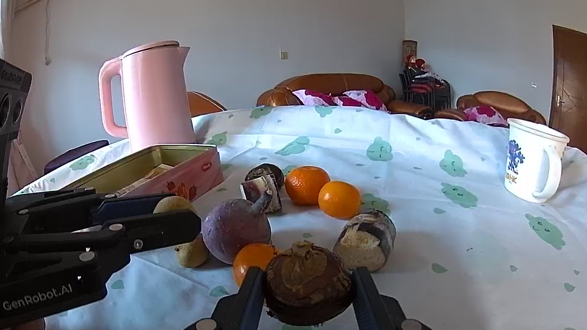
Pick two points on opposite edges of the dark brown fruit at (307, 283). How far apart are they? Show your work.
Real span ≈ 3.6 cm
Edges: (301, 242), (314, 325)
Apparent span = √((314 - 301)² + (325 - 242)²) = 84 px
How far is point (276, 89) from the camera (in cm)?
268.0
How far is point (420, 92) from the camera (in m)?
3.555
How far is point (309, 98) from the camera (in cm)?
252.6
